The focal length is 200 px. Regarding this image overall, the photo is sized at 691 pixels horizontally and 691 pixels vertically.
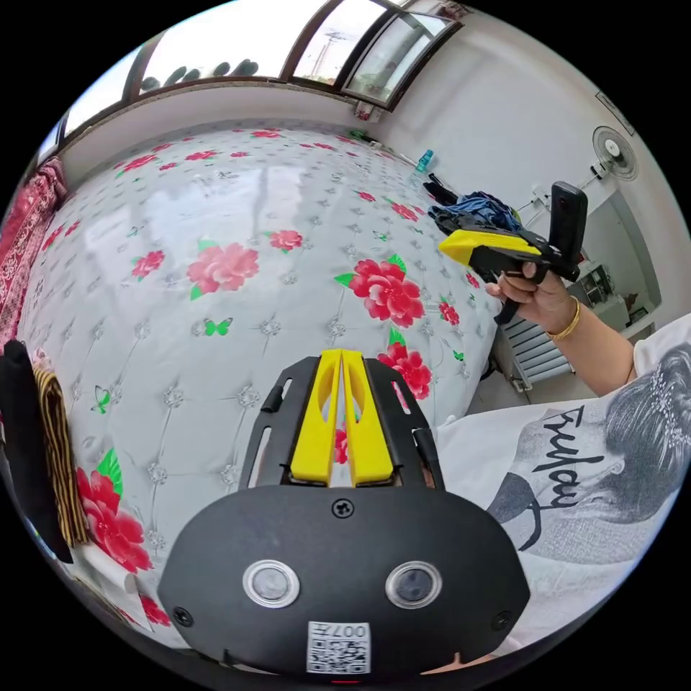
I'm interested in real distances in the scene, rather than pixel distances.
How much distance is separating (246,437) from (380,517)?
23.4cm

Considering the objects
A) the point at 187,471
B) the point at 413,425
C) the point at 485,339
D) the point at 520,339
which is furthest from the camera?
the point at 520,339

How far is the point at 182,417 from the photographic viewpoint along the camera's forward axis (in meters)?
0.197

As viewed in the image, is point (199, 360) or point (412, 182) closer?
point (199, 360)

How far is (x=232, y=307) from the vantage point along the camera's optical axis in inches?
11.05

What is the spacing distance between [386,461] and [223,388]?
0.807 feet

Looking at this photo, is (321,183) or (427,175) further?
(427,175)

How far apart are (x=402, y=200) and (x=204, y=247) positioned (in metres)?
0.795

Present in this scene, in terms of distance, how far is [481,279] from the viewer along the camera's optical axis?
666 millimetres

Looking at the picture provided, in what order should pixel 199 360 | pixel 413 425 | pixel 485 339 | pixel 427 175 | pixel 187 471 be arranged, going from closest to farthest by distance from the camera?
pixel 413 425 → pixel 187 471 → pixel 199 360 → pixel 485 339 → pixel 427 175

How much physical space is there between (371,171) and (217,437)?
118.3cm

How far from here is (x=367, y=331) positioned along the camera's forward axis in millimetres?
354

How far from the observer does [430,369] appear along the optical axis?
373mm

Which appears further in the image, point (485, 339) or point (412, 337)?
point (485, 339)

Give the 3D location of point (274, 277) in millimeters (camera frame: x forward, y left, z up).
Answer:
(328, 127, 129)

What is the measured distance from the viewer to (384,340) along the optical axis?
0.358 m

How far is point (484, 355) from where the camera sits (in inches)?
18.38

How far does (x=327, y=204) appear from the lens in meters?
0.486

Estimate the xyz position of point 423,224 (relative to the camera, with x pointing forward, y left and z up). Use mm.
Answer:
(664, -299, 490)

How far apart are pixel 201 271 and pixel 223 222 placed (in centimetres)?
15.5

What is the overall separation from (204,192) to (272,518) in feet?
2.192

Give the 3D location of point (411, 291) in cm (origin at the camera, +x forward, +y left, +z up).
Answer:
(44.6, -15.1, 13.9)

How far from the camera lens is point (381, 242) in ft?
1.598
